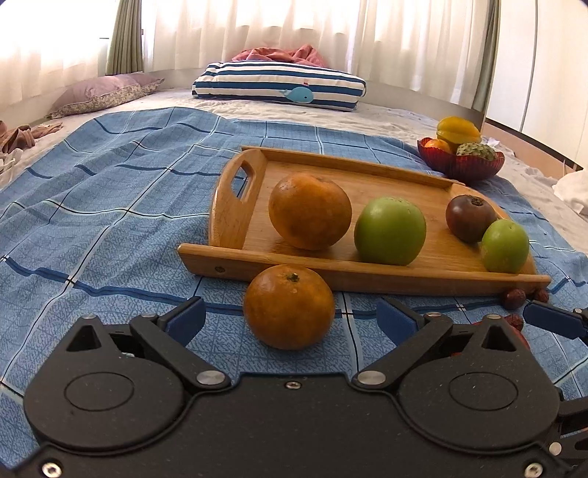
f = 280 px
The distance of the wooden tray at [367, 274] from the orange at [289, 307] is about 76 mm.
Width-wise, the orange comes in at 53 mm.
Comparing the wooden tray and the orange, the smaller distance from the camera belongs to the orange.
